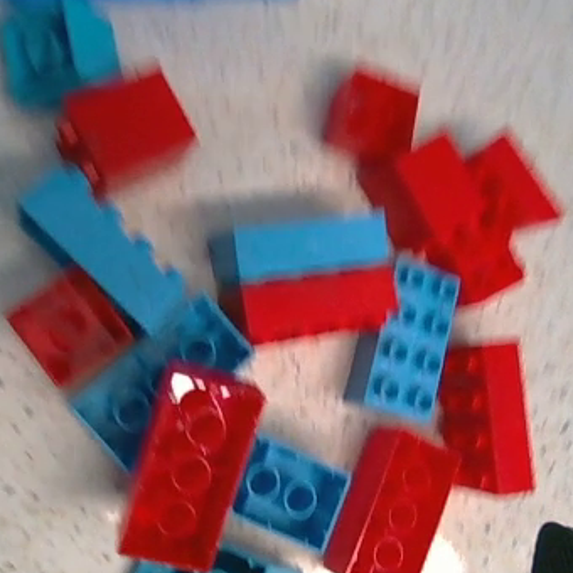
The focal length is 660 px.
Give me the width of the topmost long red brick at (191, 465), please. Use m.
0.034 meters
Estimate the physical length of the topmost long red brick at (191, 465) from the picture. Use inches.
2.6 inches
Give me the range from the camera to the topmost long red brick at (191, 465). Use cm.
21.4 centimeters
